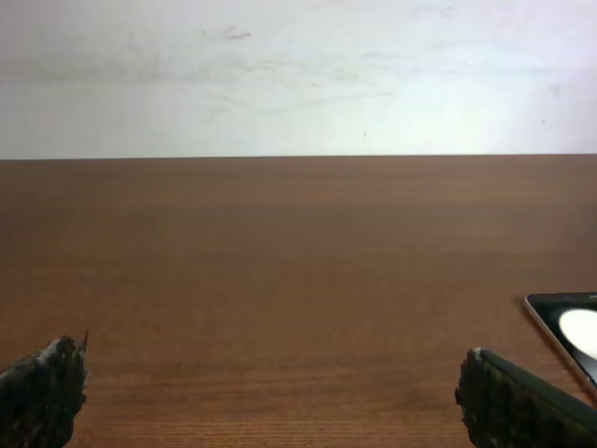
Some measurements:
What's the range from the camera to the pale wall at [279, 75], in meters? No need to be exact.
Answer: 0.56 meters
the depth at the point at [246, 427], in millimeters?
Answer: 254 millimeters
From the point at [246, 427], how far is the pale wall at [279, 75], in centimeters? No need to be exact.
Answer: 45 centimeters
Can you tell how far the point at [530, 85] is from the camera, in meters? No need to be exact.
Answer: 0.58 meters
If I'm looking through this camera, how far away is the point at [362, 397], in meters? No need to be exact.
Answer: 0.27 meters
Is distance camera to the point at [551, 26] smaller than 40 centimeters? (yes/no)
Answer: No
